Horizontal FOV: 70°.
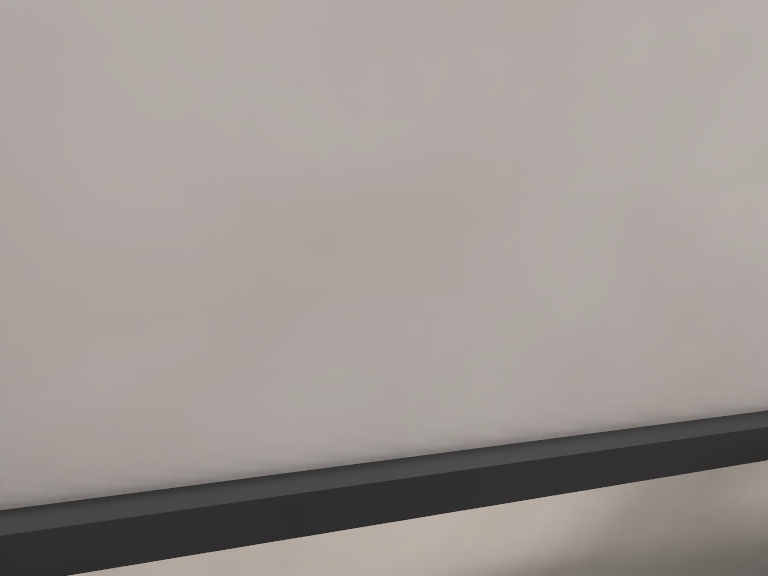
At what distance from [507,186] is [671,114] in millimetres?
80

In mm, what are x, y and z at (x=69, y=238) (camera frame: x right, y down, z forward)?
(-121, -19, 213)

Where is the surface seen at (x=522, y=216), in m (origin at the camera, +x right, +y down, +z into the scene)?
(0.066, -0.034, 0.263)

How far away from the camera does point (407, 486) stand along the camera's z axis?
0.354 m

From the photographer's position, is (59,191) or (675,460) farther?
(675,460)

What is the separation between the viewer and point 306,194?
227mm

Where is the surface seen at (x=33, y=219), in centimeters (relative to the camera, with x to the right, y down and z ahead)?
(-13.0, -2.5, 20.5)

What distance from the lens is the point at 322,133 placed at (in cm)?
21.3

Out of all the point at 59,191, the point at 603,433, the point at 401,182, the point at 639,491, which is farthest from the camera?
the point at 639,491

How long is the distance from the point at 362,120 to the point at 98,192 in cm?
10.2

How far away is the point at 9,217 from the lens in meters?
0.202

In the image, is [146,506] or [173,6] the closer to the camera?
[173,6]

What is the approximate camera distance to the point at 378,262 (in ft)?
0.845

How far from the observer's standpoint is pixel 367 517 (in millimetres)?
365

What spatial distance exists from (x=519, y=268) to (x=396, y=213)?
3.09 inches

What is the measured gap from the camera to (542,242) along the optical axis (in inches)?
10.87

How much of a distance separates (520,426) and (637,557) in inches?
20.95

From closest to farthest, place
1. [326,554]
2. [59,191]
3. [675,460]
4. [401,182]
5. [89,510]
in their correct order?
[59,191] → [401,182] → [89,510] → [675,460] → [326,554]

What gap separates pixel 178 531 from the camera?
321 millimetres

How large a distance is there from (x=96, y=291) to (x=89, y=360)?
4.0cm

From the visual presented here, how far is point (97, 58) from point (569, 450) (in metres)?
0.357

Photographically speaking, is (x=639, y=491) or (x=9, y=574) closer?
(x=9, y=574)

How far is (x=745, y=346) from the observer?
383 millimetres
